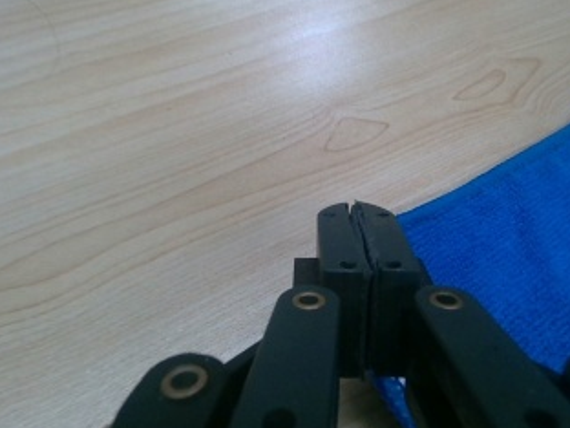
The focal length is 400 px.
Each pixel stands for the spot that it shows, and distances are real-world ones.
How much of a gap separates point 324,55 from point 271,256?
0.11m

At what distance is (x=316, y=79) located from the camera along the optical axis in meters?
0.18

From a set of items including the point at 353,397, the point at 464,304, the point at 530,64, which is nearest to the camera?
the point at 464,304

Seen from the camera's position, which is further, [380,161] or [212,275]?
[380,161]

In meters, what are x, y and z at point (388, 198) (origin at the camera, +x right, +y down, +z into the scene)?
(0.038, -0.006, 0.146)

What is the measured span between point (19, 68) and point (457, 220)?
0.18 metres

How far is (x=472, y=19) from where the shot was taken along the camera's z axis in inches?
8.19

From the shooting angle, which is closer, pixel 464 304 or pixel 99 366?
pixel 464 304

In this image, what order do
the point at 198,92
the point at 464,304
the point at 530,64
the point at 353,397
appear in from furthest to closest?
1. the point at 530,64
2. the point at 198,92
3. the point at 353,397
4. the point at 464,304

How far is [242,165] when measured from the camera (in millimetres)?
150

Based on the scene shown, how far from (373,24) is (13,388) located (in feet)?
0.68

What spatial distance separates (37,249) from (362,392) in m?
0.11

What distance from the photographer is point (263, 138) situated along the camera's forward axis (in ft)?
0.52

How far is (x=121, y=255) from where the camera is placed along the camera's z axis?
13.0 cm

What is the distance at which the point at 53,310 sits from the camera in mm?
120

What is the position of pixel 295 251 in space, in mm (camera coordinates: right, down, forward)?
(4, 13, 133)

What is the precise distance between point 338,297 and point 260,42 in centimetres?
15.1

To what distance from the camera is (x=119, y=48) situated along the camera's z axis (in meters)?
0.18

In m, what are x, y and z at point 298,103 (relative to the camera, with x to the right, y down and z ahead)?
(0.006, -0.047, 0.169)

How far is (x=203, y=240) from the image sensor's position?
0.13 meters

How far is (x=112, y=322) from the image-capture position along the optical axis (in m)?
0.12

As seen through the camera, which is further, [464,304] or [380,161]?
[380,161]

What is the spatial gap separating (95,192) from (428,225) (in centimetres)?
11.4
